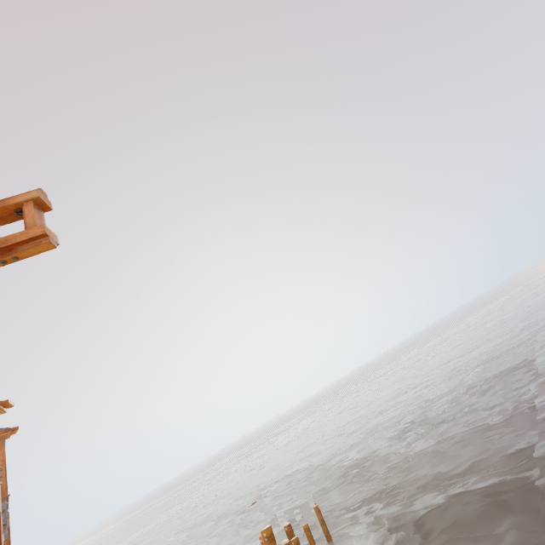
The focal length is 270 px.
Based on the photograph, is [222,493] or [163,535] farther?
[222,493]

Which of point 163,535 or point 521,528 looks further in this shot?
point 163,535

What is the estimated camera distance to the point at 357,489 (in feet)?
46.4

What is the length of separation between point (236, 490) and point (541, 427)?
113ft

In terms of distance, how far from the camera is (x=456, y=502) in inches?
349

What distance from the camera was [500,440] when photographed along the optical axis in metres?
10.9

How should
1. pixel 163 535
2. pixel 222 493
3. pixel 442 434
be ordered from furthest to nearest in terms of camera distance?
pixel 222 493 > pixel 163 535 > pixel 442 434

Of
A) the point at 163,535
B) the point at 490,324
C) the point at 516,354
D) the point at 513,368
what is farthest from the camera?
the point at 490,324

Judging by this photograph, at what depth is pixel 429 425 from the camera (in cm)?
1700

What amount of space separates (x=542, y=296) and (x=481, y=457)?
4721cm

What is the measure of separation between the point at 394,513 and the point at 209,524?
22745mm

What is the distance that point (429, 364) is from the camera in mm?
41812

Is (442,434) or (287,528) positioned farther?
(442,434)

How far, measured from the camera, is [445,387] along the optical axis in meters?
23.7

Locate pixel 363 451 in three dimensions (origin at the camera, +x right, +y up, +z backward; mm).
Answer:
(6511, -12868, -19562)

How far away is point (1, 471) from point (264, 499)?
2304cm

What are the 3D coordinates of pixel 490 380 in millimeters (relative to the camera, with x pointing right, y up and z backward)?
(14866, -7332, -18547)

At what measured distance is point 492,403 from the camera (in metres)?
14.8

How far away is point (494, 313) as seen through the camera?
59.7 metres

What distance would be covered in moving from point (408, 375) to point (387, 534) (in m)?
40.4

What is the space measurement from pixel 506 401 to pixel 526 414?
8.78ft

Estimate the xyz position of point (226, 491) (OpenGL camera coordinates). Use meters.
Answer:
(-6.32, -29.87, -37.12)

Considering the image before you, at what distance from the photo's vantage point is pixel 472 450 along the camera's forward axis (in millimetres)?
11398
